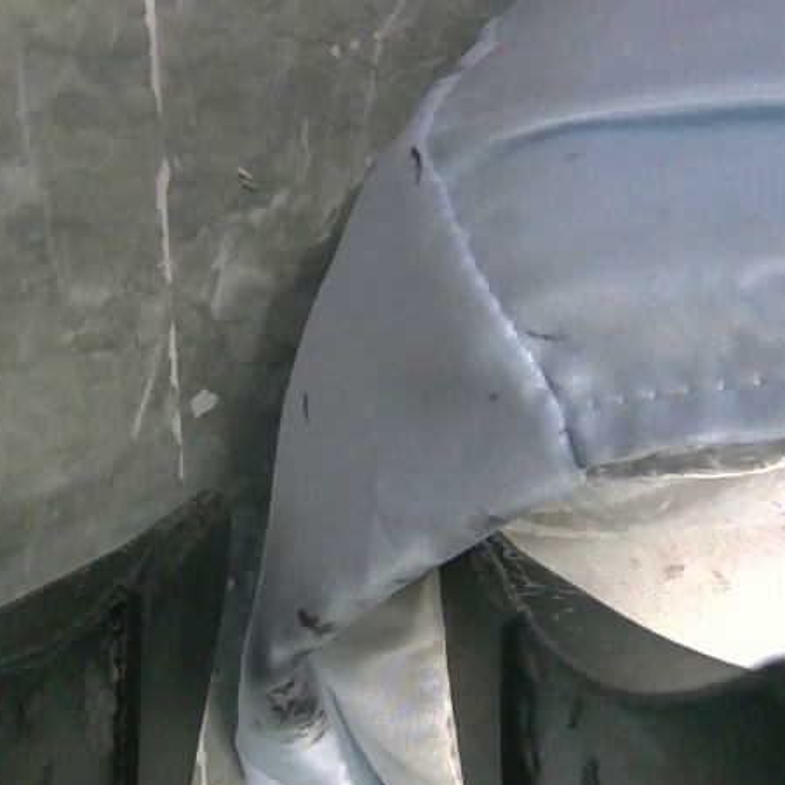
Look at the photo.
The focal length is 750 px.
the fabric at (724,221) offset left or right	Right 0.053 m
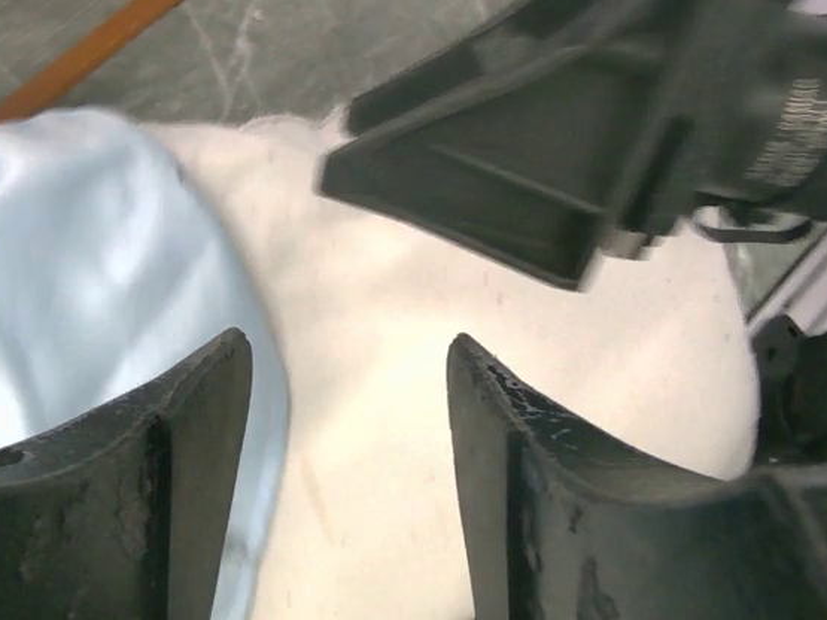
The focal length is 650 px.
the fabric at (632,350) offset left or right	Right 0.135 m
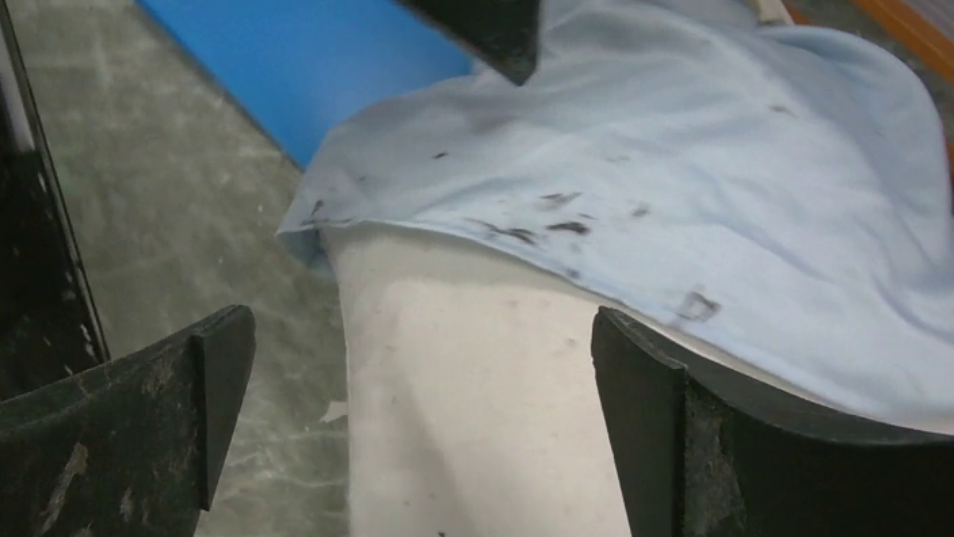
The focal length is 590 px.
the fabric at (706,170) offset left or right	Right 0.105 m
